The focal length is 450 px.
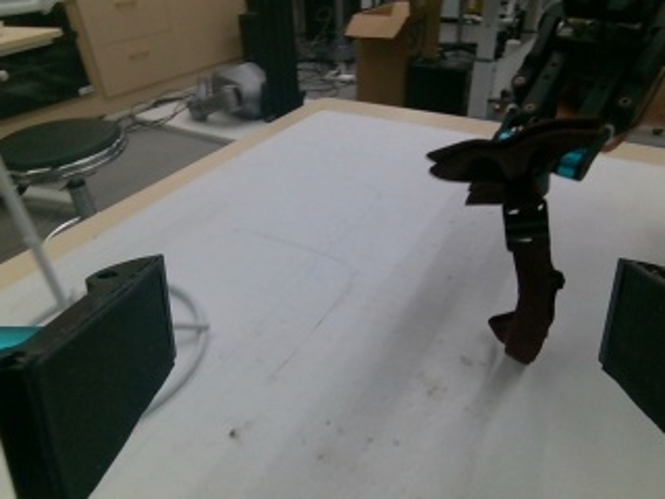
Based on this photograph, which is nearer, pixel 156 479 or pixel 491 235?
pixel 156 479

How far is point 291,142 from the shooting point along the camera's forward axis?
0.585 m

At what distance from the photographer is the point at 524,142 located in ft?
0.510

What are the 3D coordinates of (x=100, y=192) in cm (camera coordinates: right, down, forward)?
(-97.3, -24.1, 190.6)

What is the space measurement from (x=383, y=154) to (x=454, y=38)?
4.065 meters

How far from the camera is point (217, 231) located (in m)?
0.419

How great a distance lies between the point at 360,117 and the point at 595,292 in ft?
1.383

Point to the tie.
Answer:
[528,292]

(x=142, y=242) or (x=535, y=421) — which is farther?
(x=142, y=242)

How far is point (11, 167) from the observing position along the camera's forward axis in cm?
103.9

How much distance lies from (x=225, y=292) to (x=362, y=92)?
2.314 metres

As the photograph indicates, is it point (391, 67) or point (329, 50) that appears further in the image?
point (329, 50)

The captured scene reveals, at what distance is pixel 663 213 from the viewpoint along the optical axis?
42.0cm

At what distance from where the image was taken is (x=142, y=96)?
285.4cm

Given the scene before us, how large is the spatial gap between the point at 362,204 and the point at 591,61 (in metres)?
0.234

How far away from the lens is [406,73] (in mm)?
2263

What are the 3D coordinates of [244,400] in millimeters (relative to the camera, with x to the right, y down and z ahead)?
(-52, 89, 267)

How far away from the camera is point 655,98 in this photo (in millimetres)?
252
